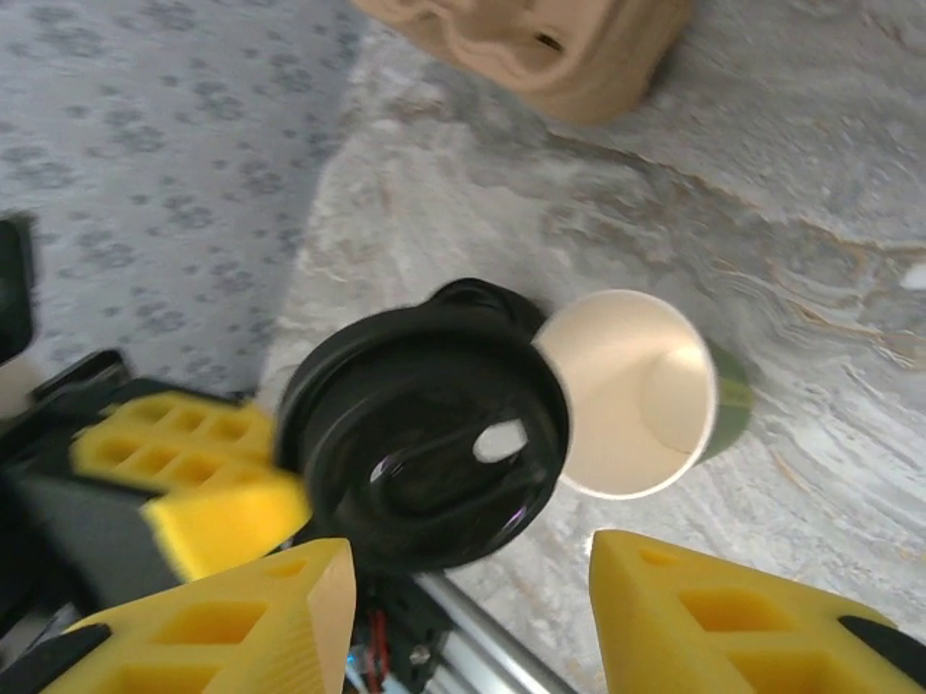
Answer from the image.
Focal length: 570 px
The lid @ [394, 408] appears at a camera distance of 14 centimetres.
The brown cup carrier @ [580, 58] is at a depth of 27 centimetres.
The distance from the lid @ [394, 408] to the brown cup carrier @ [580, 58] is 22 centimetres.
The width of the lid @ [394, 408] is 7 centimetres.
